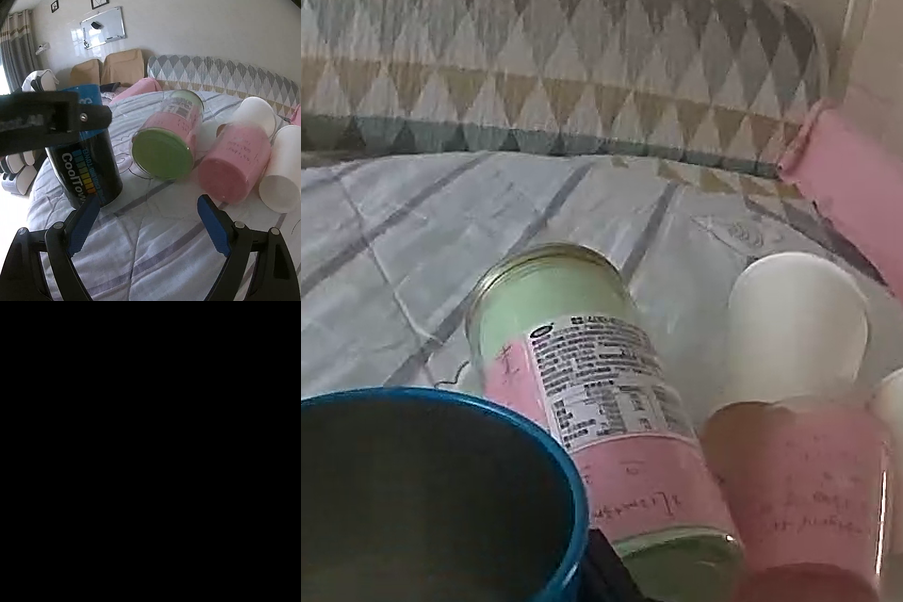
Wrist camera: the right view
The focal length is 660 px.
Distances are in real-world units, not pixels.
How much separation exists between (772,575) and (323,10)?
1216mm

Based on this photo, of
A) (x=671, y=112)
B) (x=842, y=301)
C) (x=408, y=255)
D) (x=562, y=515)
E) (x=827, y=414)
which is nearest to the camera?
(x=562, y=515)

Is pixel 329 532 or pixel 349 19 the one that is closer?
pixel 329 532

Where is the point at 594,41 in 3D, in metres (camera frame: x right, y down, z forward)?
(0.015, -0.539, 1.310)

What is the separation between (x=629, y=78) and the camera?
1369 millimetres

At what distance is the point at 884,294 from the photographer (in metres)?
0.446

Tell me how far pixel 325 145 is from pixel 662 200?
934mm

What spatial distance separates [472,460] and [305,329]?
0.180 meters

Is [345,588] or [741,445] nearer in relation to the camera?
[345,588]

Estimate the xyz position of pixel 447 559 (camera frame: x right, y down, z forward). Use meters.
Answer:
(-0.027, 0.048, 0.112)

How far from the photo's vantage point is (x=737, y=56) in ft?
4.784

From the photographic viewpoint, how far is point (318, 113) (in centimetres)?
113.0

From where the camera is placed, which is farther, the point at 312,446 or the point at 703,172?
the point at 703,172

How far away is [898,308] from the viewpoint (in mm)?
439

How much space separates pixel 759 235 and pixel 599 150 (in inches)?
39.21

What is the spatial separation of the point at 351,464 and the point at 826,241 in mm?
1378

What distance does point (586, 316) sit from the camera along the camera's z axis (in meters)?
0.214

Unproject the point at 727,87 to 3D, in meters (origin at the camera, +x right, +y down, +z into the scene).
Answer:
(0.320, -0.490, 1.474)

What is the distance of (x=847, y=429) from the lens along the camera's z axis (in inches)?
8.58

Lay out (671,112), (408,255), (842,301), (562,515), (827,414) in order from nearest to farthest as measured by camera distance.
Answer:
(562,515) → (827,414) → (842,301) → (408,255) → (671,112)

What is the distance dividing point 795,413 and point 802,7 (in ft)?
5.839

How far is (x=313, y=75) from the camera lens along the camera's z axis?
43.27 inches

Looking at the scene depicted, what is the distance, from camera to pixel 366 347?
260 millimetres
